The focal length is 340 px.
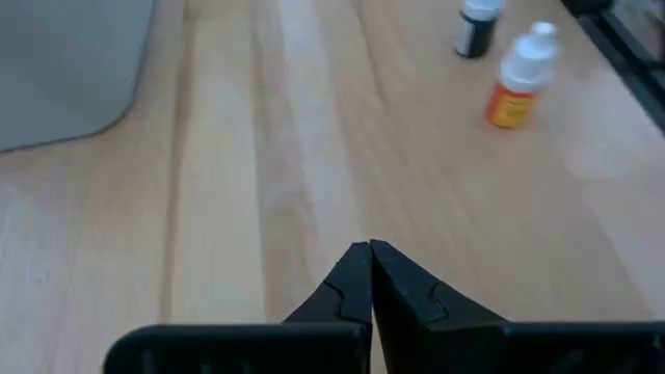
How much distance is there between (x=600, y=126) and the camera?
14.8 cm

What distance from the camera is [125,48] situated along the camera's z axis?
20.6cm

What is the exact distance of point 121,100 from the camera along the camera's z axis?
0.647 feet

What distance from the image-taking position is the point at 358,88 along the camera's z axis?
0.177m

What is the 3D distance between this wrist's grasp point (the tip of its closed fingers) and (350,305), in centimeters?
4.6

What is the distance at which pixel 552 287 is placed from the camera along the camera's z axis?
12.2 centimetres

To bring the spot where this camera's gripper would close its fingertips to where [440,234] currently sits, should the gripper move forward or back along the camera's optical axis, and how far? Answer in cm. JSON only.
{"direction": "forward", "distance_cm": 2.7}

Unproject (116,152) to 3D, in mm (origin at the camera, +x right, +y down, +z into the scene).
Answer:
(-119, -21, 182)

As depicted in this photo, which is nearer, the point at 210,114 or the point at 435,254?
the point at 435,254

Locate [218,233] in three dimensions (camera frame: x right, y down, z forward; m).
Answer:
(-0.052, 0.019, 0.151)

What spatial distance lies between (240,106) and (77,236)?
102 mm

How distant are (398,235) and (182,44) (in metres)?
0.185

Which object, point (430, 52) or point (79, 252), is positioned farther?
point (430, 52)

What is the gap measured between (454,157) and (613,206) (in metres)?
0.063

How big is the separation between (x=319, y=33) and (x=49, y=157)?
0.170m

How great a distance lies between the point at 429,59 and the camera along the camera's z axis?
0.589 ft

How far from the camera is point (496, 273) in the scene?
12.7cm

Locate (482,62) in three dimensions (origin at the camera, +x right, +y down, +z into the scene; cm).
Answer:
(7.6, -6.6, 17.3)

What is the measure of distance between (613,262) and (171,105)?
0.221 meters

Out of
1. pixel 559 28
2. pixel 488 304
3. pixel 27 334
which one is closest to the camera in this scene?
pixel 488 304

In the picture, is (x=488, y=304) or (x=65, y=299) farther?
(x=65, y=299)

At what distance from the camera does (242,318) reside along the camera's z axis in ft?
0.435

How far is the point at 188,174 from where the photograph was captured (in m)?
0.169

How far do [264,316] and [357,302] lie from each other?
0.257 ft

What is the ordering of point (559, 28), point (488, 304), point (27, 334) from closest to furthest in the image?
point (488, 304) < point (27, 334) < point (559, 28)

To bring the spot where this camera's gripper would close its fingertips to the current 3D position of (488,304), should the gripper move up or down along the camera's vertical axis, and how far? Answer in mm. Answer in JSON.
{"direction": "down", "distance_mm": 23}

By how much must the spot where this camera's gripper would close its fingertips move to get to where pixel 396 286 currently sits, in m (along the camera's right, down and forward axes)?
(0.004, 0.002, -0.035)
